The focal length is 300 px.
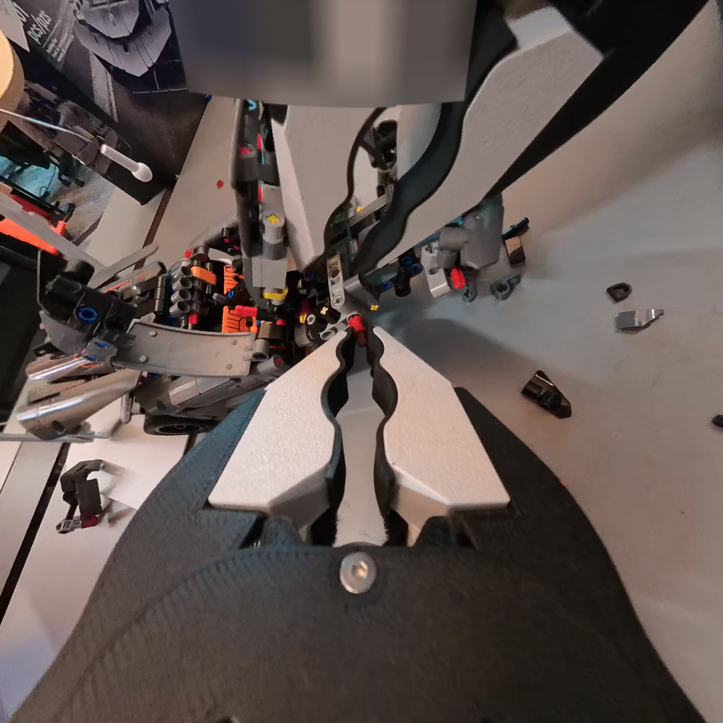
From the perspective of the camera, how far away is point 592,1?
2.51 inches

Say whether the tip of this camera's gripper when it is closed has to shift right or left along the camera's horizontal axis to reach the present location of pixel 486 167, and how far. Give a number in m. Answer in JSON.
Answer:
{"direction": "right", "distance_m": 0.038}

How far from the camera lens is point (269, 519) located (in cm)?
6.2

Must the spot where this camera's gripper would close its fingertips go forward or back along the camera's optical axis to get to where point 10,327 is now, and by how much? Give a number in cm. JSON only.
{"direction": "forward", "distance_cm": 74.1}

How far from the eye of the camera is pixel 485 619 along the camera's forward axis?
0.044 m

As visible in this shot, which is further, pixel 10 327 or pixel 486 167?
pixel 10 327

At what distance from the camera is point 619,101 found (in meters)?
0.178

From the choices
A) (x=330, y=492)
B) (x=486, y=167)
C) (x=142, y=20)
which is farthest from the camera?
(x=142, y=20)

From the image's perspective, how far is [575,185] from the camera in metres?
0.174

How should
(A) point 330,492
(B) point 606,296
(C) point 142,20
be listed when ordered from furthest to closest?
(C) point 142,20, (B) point 606,296, (A) point 330,492

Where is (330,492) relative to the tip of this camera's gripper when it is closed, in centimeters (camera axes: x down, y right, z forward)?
(4.6, -0.7, -8.0)

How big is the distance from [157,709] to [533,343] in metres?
0.175

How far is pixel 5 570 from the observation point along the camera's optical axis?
0.294 meters

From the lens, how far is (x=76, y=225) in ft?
8.673

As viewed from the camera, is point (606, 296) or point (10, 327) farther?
point (10, 327)

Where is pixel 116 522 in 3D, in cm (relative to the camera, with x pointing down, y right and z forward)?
(13.3, -20.2, 25.0)

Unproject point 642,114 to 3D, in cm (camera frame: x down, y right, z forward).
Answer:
(-13.9, 15.8, 17.0)

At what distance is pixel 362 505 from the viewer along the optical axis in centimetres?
17.0

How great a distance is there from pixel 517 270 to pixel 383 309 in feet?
0.270

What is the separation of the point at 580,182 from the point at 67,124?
487 millimetres

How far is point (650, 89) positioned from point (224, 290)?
269 mm

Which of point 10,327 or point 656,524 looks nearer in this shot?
point 656,524

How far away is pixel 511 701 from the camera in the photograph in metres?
0.037

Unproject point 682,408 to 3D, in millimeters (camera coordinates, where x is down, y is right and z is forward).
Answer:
(19, 134, 127)

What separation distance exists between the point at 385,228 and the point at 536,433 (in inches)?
4.63

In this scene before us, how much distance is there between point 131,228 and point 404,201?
18.41 inches

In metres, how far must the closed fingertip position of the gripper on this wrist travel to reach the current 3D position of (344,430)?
0.070
